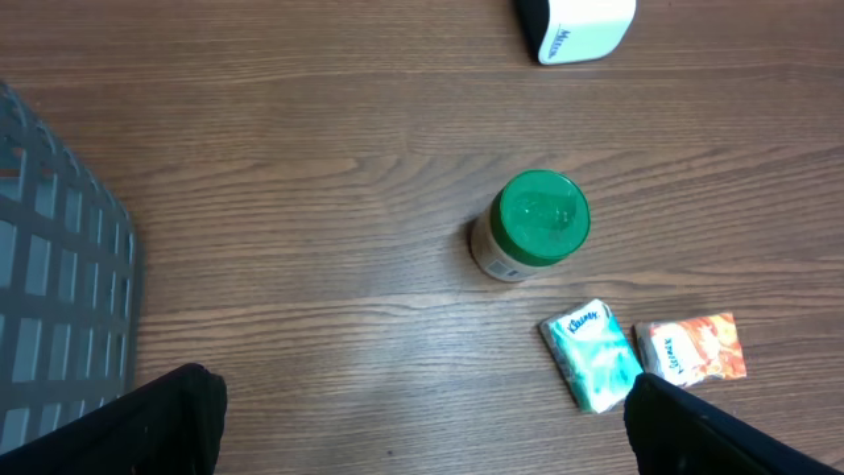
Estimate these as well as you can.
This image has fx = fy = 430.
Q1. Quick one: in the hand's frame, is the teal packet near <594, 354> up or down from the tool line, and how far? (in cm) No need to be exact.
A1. Down: 15 centimetres

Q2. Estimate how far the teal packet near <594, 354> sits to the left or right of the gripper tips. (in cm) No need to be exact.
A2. Right: 13 centimetres

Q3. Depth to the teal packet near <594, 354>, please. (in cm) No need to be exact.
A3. Roughly 33 centimetres

